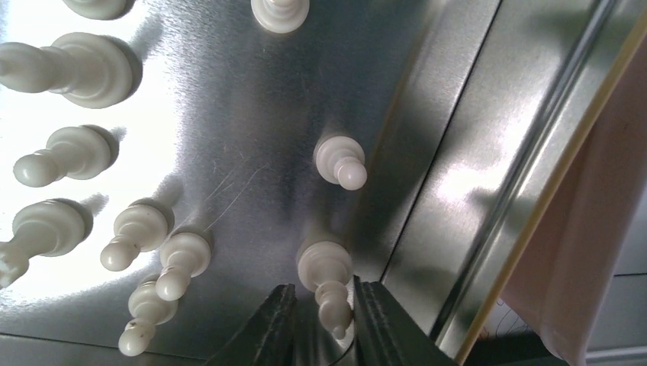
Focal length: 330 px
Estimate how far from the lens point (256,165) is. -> Around 10.8 cm
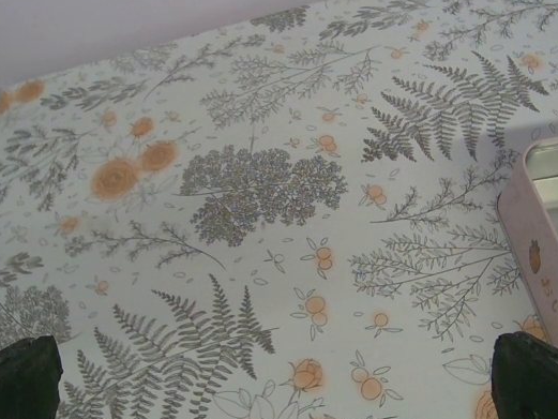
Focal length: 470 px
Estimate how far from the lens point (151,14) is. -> Around 44.3 cm
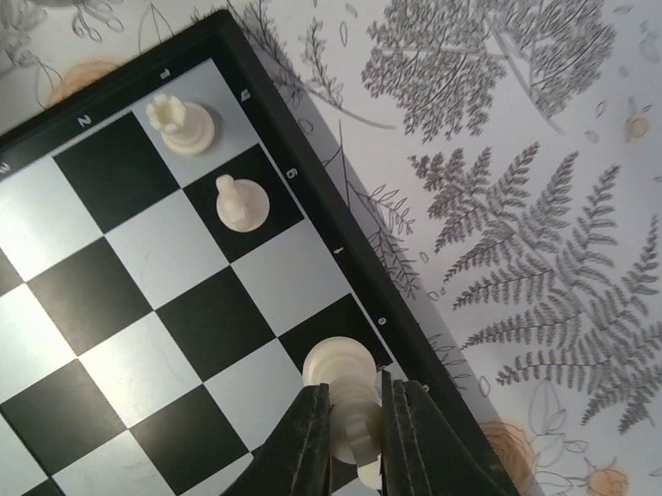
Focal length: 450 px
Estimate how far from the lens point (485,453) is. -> Around 17.1 cm
